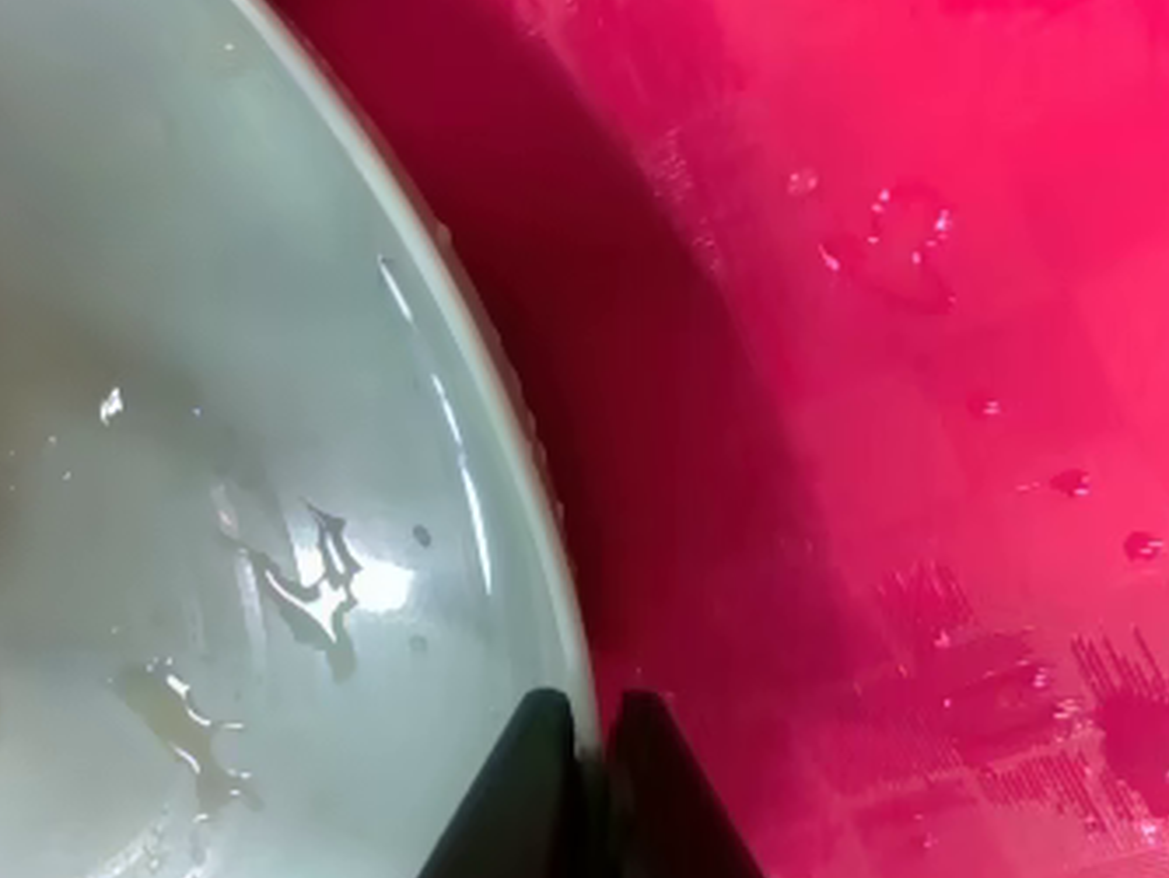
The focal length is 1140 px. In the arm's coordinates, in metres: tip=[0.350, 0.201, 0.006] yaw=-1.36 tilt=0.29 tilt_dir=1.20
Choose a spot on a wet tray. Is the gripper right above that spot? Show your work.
Wet tray: at (1163, 155)
Spot straight below the gripper: (621, 664)
Offset right in the picture ≈ 0.040 m
Offset up in the picture ≈ 0.049 m
Picture right, in the arm's axes = (cos(yaw), sin(yaw)) = (cos(-1.36), sin(-1.36)) = (0.209, -0.978)
Picture up, in the arm's axes = (-sin(yaw), cos(yaw)) = (0.978, 0.209)
Move = offset right × picture right + offset up × picture up = 0.040 × (0.209, -0.978) + 0.049 × (0.978, 0.209) = (0.056, -0.029) m
New position = tip + move = (0.350, 0.201) + (0.056, -0.029) = (0.406, 0.172) m
Distance to move = √(0.056² + (-0.029)²) = 0.063 m
Lined up (within 0.02 m)? 0.063 ≥ 0.02, so no
